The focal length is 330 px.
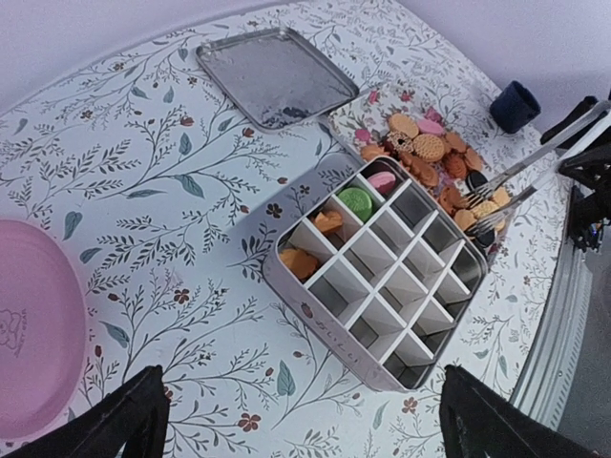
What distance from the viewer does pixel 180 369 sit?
0.245m

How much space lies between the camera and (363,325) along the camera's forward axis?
30.5 cm

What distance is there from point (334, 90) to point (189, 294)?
0.345 m

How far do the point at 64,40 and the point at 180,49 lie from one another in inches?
6.69

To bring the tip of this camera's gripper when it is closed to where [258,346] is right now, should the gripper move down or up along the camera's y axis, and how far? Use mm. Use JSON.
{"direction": "down", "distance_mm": 57}

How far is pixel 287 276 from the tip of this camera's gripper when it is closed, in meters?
0.163

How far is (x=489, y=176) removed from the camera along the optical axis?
47.1 centimetres

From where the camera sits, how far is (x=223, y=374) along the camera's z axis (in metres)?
0.254

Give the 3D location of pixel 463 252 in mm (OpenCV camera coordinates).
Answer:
(184, 32, 342)

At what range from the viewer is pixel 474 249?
32.9cm

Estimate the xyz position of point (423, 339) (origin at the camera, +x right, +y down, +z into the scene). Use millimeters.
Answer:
(126, 120, 310)

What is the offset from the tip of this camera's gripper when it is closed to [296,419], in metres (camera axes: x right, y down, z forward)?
(-0.006, 0.121, 0.161)

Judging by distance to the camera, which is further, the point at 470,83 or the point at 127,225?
the point at 470,83

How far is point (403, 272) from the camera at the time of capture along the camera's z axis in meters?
0.296

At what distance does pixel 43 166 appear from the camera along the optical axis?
27.4cm

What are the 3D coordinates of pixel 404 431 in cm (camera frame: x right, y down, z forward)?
(10.3, 21.0, 27.3)

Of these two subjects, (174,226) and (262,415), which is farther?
(174,226)

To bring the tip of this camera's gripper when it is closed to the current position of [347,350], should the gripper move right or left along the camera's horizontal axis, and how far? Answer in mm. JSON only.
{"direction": "right", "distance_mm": 38}

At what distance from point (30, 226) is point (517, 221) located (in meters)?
0.655

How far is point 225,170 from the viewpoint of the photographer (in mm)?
340

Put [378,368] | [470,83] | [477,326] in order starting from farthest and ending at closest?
[470,83]
[477,326]
[378,368]

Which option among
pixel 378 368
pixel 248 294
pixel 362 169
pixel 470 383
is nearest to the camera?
pixel 470 383

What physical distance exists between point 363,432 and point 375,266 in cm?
16.7

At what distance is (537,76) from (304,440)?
0.899m

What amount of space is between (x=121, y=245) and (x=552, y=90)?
938 millimetres

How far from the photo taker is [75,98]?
31.9cm

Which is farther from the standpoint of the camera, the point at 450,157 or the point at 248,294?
the point at 450,157
